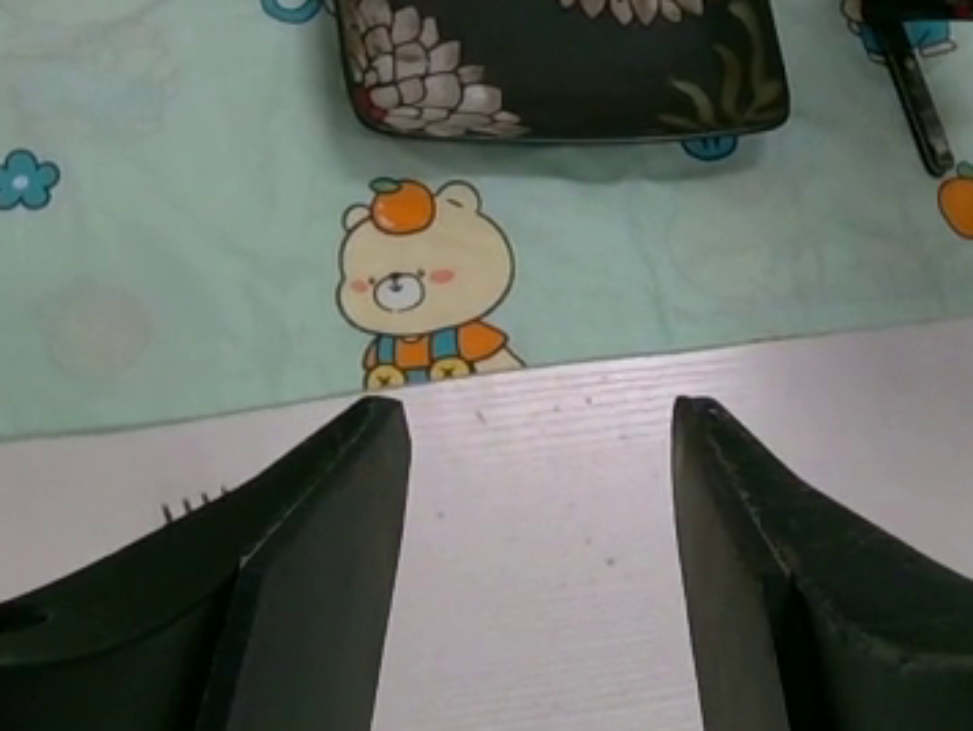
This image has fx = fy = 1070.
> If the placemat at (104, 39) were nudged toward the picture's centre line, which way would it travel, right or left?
Right.
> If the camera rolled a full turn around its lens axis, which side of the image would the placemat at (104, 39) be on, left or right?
Left.
